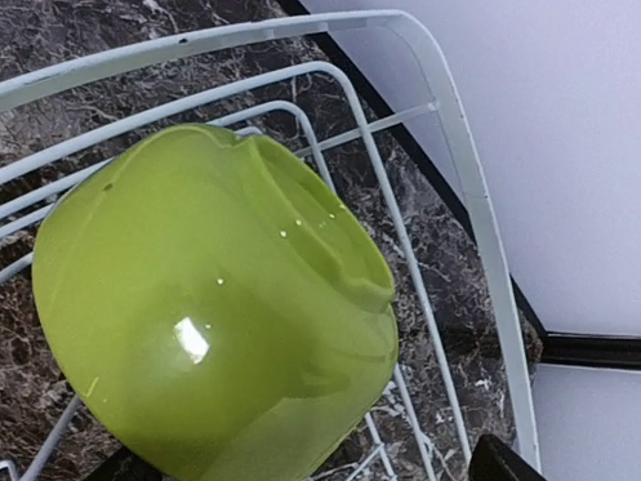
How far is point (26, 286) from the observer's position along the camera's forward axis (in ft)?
0.497

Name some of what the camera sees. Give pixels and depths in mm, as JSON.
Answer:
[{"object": "lime bowl", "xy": [212, 312], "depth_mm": 85}]

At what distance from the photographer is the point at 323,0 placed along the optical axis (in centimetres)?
26.5

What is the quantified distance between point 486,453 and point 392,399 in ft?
0.682

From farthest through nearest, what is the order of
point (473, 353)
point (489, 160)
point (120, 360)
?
point (473, 353)
point (489, 160)
point (120, 360)

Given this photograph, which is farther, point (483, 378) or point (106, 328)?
point (483, 378)

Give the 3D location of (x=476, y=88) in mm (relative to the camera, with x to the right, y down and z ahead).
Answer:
(105, -102, 273)

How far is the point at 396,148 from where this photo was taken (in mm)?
300

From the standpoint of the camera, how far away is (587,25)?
19.6cm

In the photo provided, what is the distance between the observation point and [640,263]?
32.8 cm

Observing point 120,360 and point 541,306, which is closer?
point 120,360

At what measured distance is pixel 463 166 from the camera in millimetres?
148

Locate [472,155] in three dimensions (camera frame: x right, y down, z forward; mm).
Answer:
(52, -29, 144)

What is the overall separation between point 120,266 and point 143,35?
155 mm

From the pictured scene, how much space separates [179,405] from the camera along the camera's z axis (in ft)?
0.271

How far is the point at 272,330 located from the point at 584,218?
328 mm

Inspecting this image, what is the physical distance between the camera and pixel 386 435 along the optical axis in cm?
27.9
